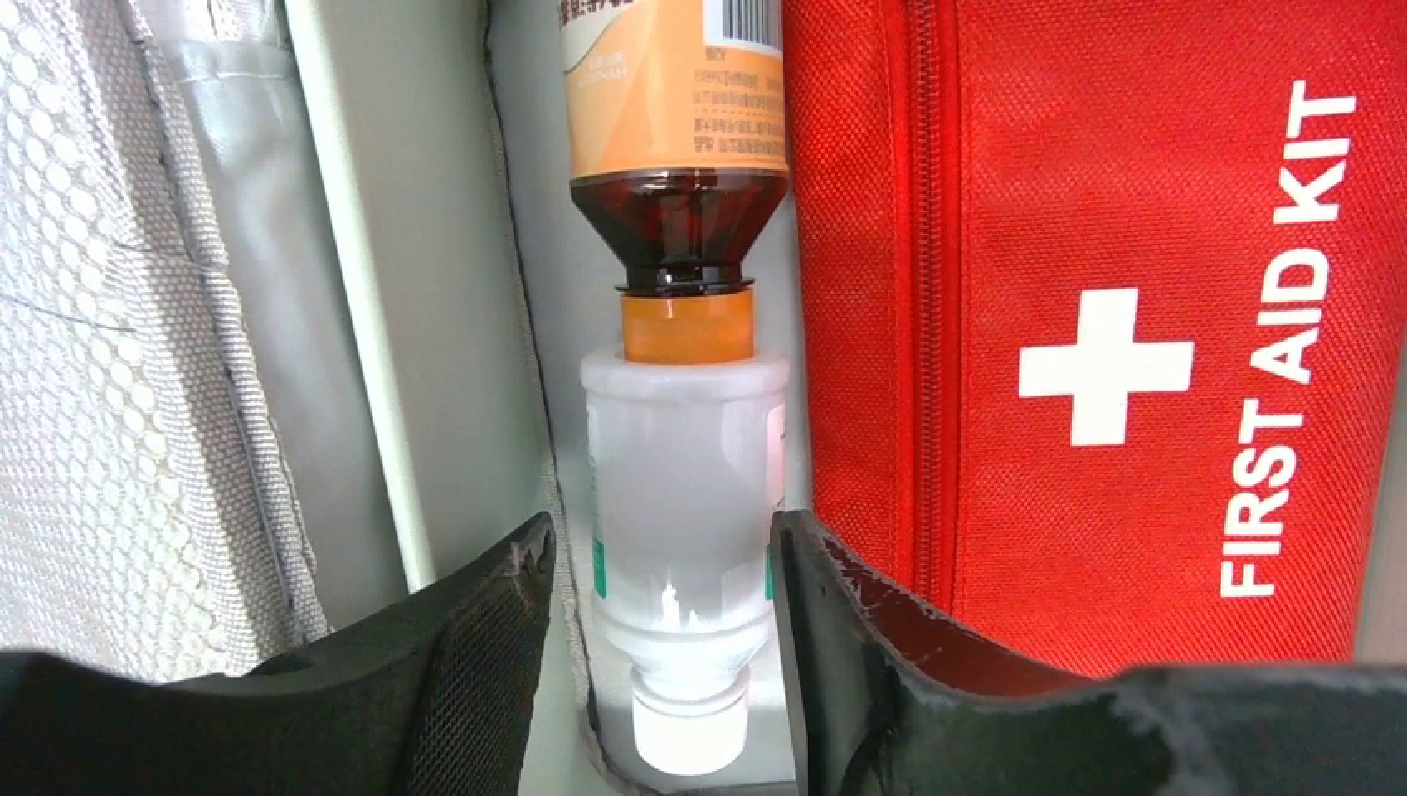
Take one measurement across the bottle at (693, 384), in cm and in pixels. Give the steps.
True size ≈ 3.8 cm
Endpoints: (587, 389), (787, 380)
Size in pixels = √((787 - 587)² + (389 - 380)²) = 200 px
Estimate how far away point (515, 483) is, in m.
0.16
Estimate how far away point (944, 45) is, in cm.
14.3
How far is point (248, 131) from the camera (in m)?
0.10
